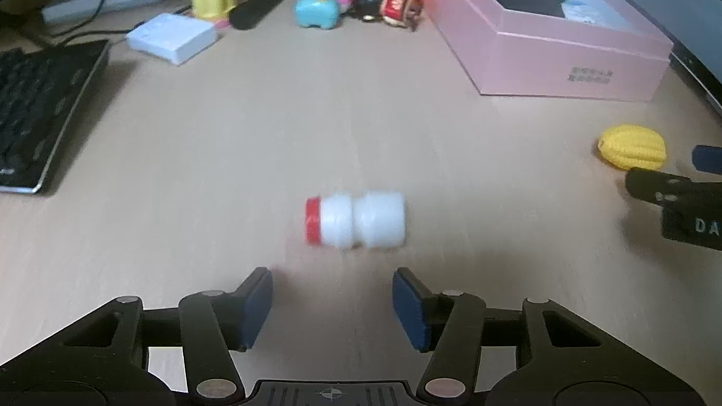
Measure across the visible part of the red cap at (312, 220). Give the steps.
Physical size ~ 2.2 cm
Endpoints: (312, 198), (313, 244)
Apparent size = sqrt((313 - 312)**2 + (244 - 198)**2) = 46 px
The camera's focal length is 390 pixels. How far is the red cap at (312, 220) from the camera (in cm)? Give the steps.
Depth = focal length * physical size / apparent size = 390 * 2.2 / 46 = 18.7 cm
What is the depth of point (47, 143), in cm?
20.5
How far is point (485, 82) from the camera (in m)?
0.255
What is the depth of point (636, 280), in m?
0.163
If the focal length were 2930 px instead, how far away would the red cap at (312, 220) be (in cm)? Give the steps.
Depth = focal length * physical size / apparent size = 2930 * 2.2 / 46 = 140.1 cm
